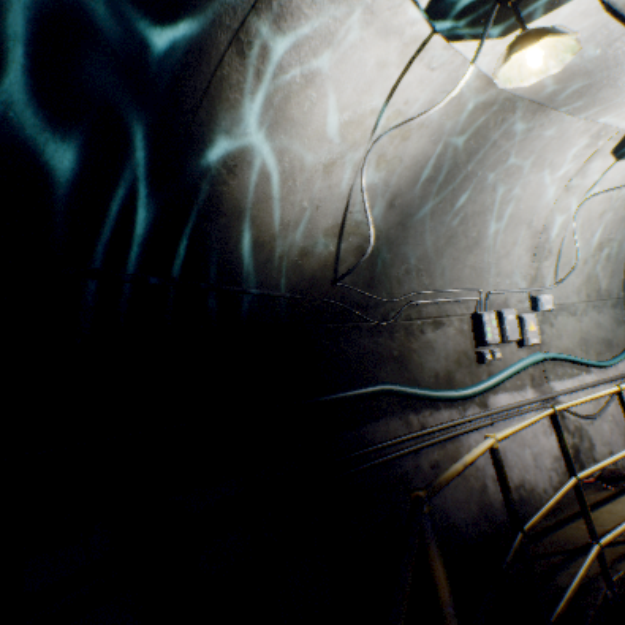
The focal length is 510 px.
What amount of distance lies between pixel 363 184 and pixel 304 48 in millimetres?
1393

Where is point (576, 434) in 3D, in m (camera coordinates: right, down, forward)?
(3.28, 1.49, 6.96)

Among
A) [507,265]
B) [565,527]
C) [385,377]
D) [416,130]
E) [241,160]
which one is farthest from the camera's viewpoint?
[507,265]

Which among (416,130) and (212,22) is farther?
(416,130)

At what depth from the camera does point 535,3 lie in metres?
3.25

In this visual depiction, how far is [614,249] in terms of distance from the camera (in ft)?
26.5

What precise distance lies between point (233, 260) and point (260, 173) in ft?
2.00

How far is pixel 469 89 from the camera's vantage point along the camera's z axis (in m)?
4.21

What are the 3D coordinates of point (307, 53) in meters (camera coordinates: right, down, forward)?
(-0.03, -1.57, 2.95)

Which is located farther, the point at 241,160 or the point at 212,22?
the point at 241,160

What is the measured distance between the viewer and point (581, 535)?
202 inches

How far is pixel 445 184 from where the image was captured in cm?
516

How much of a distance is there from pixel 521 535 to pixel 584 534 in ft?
8.72

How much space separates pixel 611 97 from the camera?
15.9 ft

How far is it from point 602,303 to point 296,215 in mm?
6098

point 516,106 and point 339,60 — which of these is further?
point 516,106

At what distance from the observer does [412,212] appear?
5100 mm

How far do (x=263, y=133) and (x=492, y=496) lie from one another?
15.0ft

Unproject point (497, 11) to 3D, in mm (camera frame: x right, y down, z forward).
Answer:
(1161, -1919, 3226)

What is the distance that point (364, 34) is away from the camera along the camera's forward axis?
311 cm

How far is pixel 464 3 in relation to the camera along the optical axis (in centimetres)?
307

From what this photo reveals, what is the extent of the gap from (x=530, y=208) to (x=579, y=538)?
3536 millimetres

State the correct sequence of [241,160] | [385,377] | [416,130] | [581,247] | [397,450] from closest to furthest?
1. [241,160]
2. [416,130]
3. [397,450]
4. [385,377]
5. [581,247]
